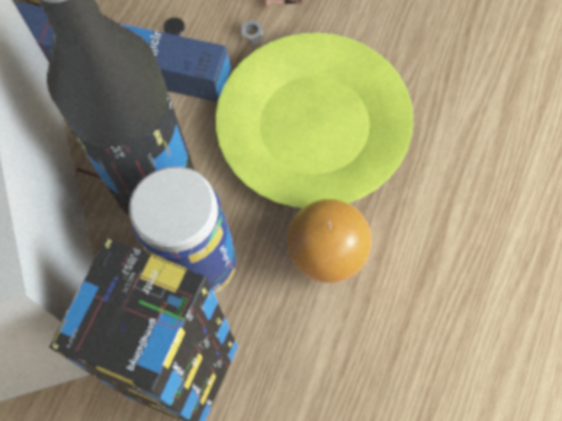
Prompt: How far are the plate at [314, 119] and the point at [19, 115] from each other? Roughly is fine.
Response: around 27 centimeters

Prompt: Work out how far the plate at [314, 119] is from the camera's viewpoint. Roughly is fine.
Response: around 73 centimeters

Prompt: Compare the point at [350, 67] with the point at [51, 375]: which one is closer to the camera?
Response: the point at [51, 375]

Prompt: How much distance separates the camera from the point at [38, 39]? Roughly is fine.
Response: around 73 centimeters

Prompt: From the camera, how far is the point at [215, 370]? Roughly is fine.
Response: around 60 centimeters

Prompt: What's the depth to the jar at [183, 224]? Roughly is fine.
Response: around 55 centimeters

